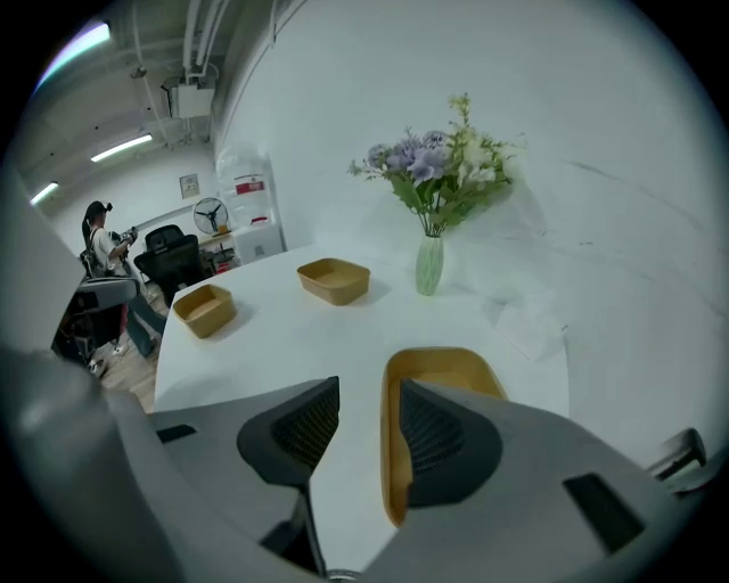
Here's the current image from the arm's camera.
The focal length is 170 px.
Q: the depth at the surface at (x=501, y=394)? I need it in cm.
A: Somewhere near 13.2 cm.
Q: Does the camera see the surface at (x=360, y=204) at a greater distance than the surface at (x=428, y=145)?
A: Yes.
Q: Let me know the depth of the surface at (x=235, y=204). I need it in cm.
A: 81.3 cm.
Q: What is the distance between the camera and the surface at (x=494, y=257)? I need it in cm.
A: Approximately 31.1 cm.
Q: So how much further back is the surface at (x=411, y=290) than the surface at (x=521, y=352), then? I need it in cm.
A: 17.3 cm more distance.
